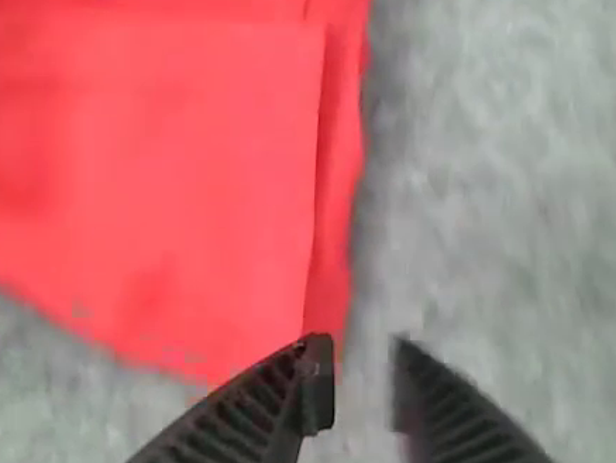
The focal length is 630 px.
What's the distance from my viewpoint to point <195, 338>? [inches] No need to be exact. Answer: 7 inches
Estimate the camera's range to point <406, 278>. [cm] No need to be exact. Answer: 19 centimetres
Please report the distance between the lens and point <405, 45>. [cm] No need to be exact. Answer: 19 centimetres
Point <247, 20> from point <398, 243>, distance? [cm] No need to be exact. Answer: 8 centimetres
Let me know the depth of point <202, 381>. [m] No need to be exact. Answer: 0.19 metres
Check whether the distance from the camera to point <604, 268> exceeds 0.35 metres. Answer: No
